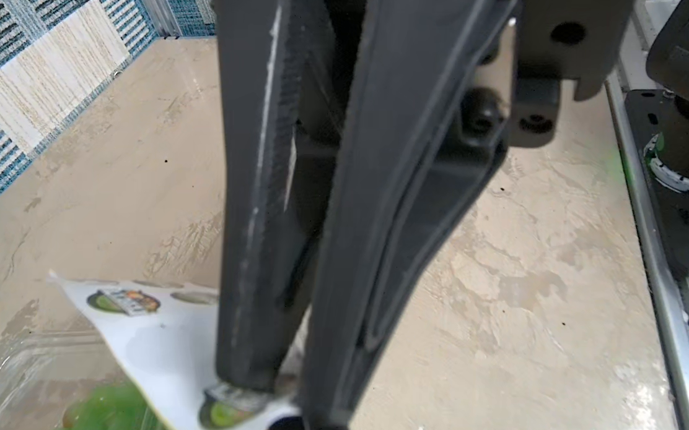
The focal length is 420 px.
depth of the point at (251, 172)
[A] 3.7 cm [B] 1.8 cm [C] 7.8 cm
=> C
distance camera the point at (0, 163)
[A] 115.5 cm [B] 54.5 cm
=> B
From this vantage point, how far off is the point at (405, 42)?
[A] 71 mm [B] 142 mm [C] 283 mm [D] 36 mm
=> A
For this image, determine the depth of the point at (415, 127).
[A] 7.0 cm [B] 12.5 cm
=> A
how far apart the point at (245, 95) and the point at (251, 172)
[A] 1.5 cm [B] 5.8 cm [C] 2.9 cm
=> A
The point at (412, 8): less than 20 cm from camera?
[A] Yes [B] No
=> A
